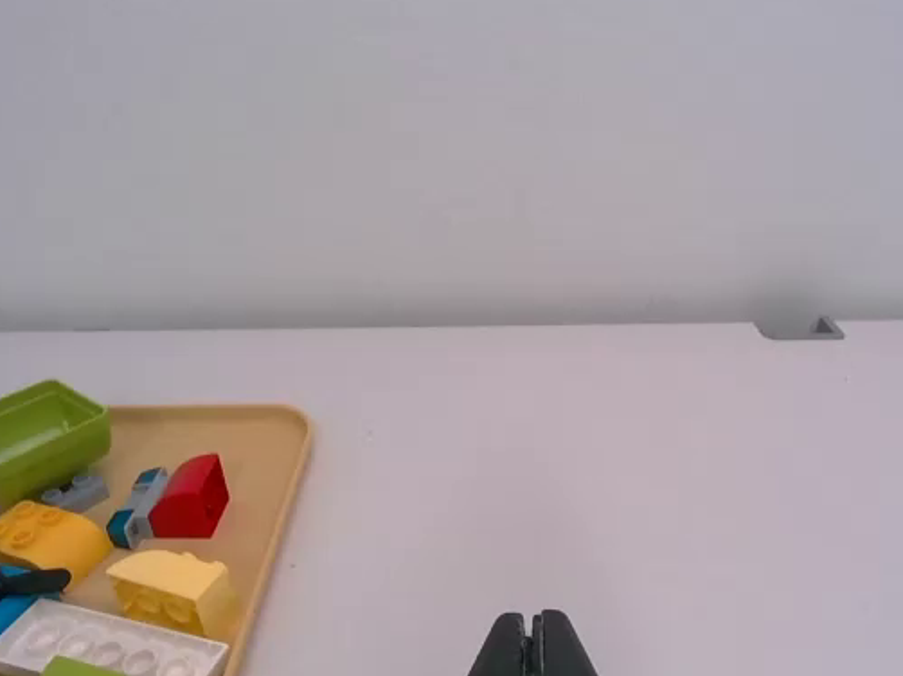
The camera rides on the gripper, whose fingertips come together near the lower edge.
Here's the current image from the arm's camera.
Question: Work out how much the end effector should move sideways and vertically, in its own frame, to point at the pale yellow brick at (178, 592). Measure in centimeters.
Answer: Go 14.5cm to the left and 13.1cm down.

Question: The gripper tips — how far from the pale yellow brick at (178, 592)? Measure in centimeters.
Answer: 25.1cm in a straight line.

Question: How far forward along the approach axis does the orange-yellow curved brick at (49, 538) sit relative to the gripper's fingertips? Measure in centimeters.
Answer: Around 20.0cm to go.

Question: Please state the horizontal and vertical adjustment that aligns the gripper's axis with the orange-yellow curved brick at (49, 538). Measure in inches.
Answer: It's 8.9in to the left and 5.3in down.

